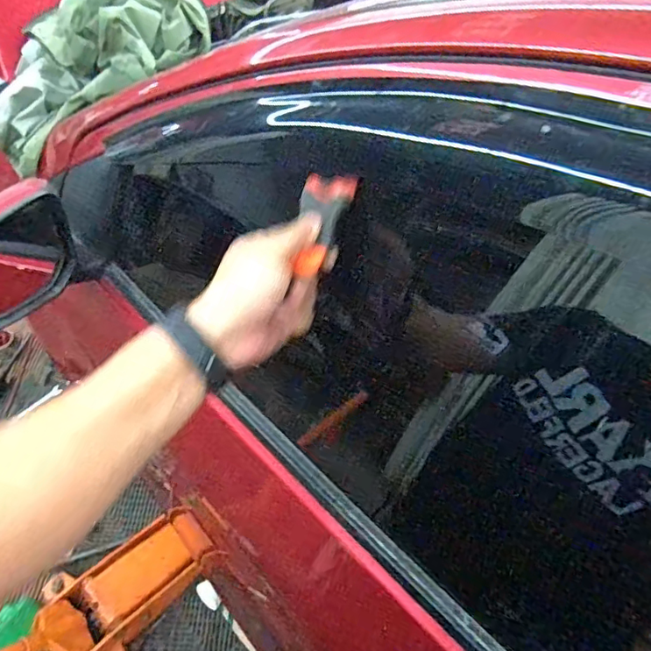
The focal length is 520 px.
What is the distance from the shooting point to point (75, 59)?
79.4 cm

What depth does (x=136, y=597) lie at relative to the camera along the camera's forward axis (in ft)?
4.364

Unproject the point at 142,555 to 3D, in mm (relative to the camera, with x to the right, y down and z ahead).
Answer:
(-501, 625, 1404)

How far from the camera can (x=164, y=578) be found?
53.86 inches

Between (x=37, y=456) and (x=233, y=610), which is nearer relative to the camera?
(x=37, y=456)

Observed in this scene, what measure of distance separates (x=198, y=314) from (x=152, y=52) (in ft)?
2.153

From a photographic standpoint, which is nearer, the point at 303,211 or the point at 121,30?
the point at 303,211

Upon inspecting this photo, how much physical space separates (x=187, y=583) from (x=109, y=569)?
0.212 metres

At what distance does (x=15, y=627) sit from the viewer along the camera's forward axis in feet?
4.274

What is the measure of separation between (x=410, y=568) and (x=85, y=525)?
0.299m

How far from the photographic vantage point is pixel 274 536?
58.06 inches

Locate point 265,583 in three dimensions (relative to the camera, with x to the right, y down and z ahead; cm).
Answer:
(-16.3, 69.3, 140.9)

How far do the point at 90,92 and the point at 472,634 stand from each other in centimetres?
87.1

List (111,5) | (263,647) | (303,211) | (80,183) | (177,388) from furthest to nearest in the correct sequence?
(263,647) > (111,5) > (80,183) > (303,211) > (177,388)

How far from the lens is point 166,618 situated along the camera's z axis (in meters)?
1.383

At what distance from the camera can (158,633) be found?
4.491ft

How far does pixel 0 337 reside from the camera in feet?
6.415

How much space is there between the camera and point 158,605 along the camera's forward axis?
1356 millimetres

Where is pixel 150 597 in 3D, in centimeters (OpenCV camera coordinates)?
(-45.8, 70.7, 134.5)

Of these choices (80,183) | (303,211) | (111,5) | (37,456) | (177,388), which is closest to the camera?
(37,456)

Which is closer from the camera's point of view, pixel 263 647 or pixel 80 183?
pixel 80 183

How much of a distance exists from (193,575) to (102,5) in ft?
4.367

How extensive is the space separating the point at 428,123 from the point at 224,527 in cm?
128.0
